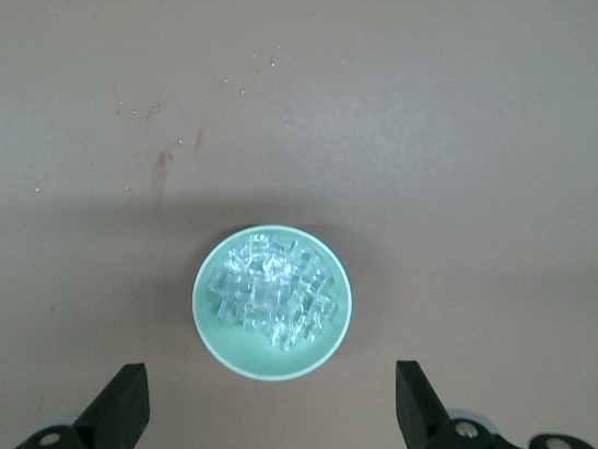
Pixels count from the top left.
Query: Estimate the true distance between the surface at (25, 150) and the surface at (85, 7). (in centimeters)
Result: approximately 14.3 centimeters
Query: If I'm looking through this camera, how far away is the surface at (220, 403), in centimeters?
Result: approximately 42.7 centimeters
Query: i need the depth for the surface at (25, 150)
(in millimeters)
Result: approximately 392 millimeters
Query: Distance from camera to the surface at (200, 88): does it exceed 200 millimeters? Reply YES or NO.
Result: YES
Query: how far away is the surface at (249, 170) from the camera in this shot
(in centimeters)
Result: approximately 39.5 centimeters
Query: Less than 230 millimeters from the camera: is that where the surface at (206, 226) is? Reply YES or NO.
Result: NO
